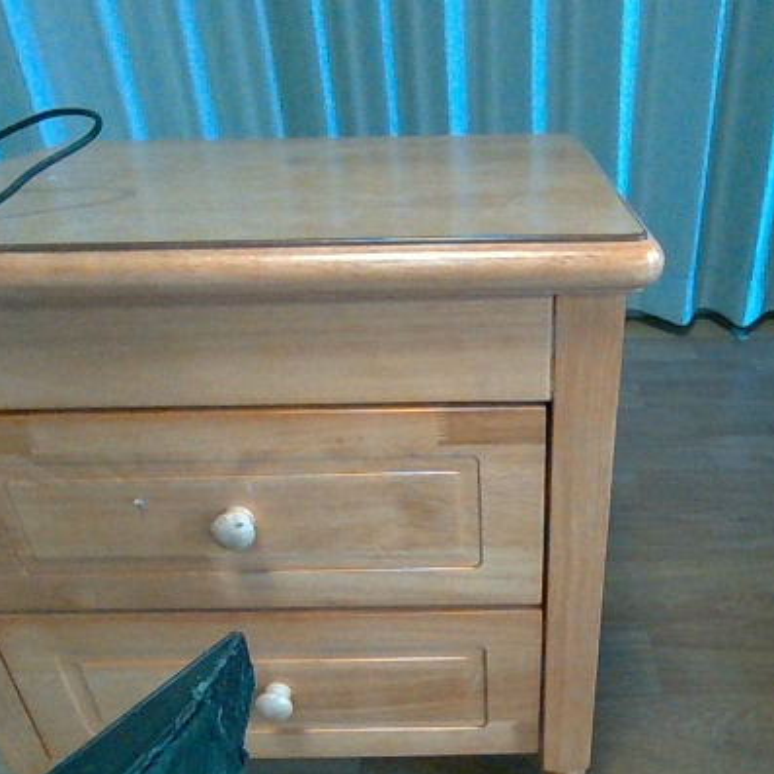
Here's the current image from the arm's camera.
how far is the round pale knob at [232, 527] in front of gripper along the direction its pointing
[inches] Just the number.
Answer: 12.0
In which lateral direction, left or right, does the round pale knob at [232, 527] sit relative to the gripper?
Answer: left
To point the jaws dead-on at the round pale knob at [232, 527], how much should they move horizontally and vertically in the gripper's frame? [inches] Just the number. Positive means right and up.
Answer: (-6.4, -7.3)
